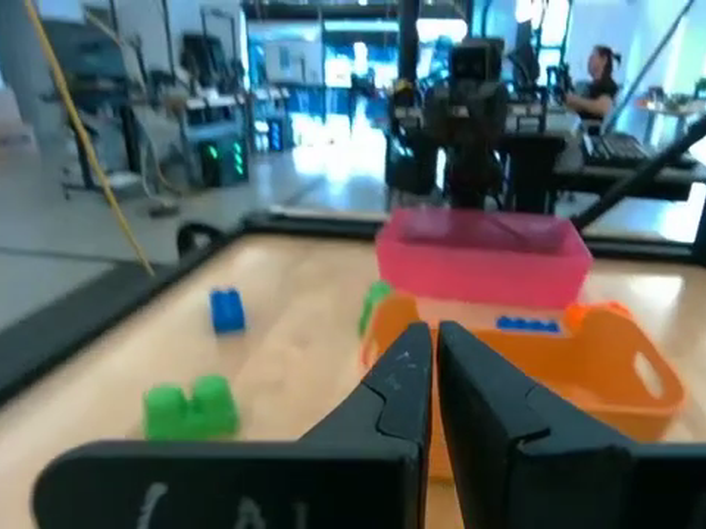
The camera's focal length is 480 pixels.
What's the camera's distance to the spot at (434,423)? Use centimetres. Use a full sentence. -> The spot at (434,423) has a depth from the camera of 28.3 cm.
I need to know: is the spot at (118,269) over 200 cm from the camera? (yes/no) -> Yes.
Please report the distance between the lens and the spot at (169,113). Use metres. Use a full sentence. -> The distance from the camera to the spot at (169,113) is 4.164 m.
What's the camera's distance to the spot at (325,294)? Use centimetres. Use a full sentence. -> The estimated depth of the spot at (325,294) from the camera is 58.8 cm.
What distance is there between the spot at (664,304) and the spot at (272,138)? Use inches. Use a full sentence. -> The actual distance between the spot at (664,304) and the spot at (272,138) is close to 168.9 in.
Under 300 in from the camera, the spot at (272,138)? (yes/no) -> Yes.
